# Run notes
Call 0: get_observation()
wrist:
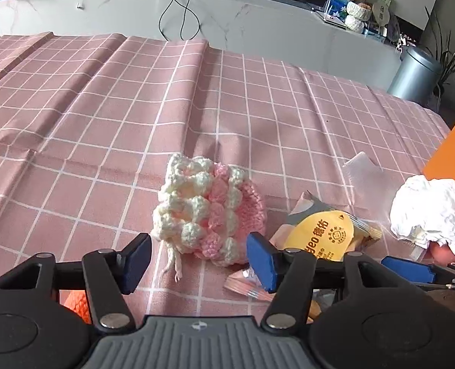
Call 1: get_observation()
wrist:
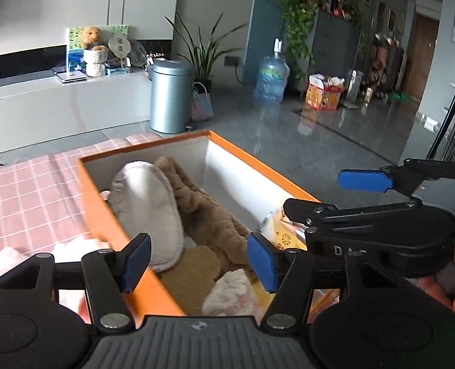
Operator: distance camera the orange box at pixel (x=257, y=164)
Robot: 0.390 m
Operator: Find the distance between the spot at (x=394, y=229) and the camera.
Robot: 0.134 m
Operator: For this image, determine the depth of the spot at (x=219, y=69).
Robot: 2.229 m
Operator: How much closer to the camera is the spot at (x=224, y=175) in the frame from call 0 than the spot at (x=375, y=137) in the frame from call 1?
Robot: 2.044 m
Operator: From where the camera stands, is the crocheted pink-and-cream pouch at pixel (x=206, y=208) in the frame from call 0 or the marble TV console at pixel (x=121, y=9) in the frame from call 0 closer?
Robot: the crocheted pink-and-cream pouch
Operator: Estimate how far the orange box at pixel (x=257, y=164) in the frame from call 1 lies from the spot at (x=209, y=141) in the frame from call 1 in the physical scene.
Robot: 0.101 m
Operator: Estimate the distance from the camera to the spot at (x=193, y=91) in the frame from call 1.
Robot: 1.714 m
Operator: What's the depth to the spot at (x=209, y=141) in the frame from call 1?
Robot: 0.451 m
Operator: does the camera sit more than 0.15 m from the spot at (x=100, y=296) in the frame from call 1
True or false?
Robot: false
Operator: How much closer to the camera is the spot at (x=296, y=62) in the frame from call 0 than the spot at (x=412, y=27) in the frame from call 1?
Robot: 2.585 m
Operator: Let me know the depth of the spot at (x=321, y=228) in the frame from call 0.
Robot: 0.228 m
